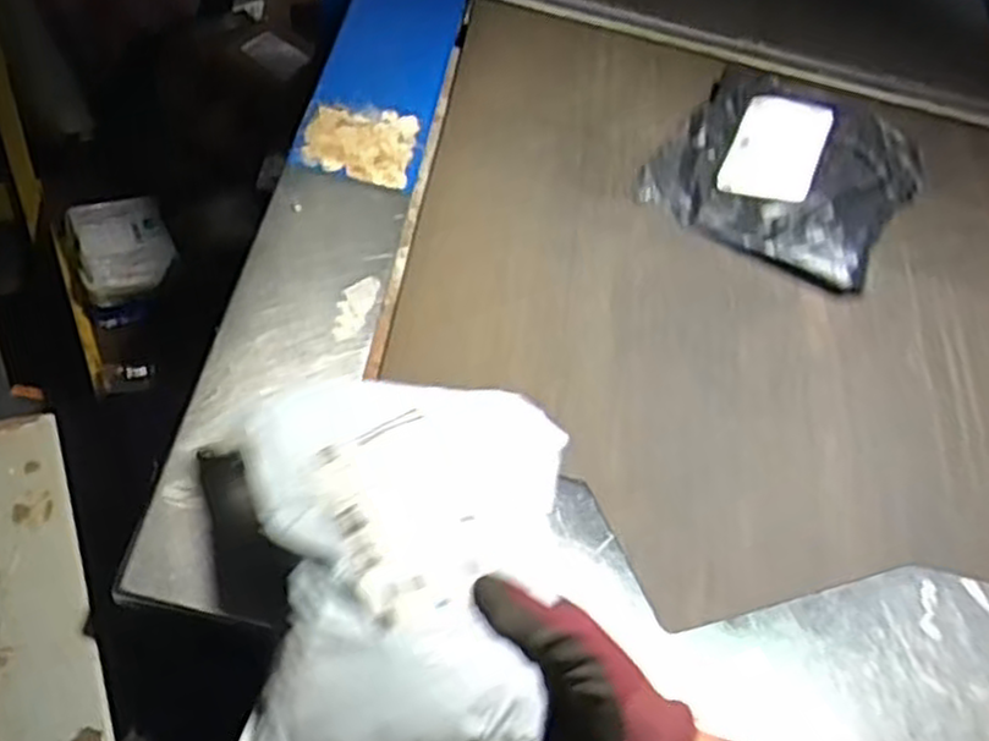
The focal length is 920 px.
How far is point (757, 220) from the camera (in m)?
0.852
